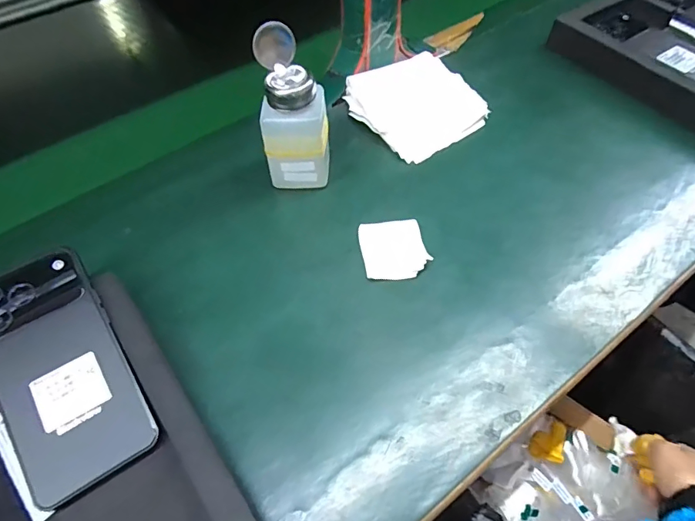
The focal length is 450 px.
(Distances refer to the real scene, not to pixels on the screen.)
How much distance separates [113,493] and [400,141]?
360mm

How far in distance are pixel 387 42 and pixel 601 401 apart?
48.6 centimetres

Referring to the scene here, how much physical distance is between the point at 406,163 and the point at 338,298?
0.519 feet

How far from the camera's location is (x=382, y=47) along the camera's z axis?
1.477 feet

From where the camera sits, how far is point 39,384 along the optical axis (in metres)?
0.28

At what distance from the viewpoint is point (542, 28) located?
541 mm

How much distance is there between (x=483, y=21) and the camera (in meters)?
0.56

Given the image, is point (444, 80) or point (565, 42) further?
point (565, 42)

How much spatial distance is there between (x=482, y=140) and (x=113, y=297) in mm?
351

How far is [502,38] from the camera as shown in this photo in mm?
533

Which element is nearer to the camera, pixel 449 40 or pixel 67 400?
pixel 67 400

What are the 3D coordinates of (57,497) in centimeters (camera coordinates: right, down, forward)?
(-16.8, 13.7, 26.0)

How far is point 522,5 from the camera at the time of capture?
571mm

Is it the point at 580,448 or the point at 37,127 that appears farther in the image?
the point at 37,127

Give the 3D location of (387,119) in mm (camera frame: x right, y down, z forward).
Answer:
(40, -138, 438)

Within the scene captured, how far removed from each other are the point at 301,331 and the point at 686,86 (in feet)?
1.44

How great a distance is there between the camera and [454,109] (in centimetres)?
44.5

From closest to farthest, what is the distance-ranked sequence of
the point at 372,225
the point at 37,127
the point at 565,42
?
1. the point at 372,225
2. the point at 565,42
3. the point at 37,127

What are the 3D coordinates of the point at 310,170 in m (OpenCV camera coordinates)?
(-0.032, -0.078, 0.389)

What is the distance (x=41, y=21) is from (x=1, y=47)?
7.2 cm

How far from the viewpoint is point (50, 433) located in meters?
0.27

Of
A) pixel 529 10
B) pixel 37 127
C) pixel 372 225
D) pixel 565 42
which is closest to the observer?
pixel 372 225

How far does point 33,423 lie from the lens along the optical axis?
0.898 ft
